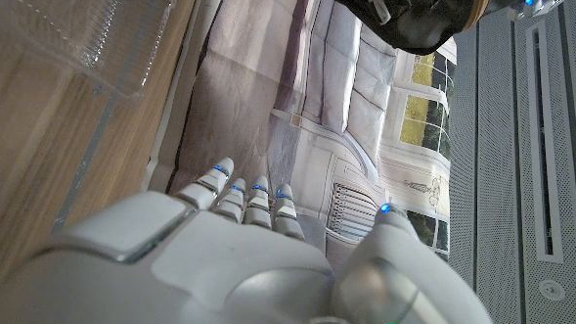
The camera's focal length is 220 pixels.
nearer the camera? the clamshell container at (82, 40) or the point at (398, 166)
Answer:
clamshell container at (82, 40)
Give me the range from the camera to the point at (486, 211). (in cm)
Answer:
115.1
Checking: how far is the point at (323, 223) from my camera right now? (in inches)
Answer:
19.1
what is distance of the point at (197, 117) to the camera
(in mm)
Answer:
459
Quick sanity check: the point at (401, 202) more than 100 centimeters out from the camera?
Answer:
nope
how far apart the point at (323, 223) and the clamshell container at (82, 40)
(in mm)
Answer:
450
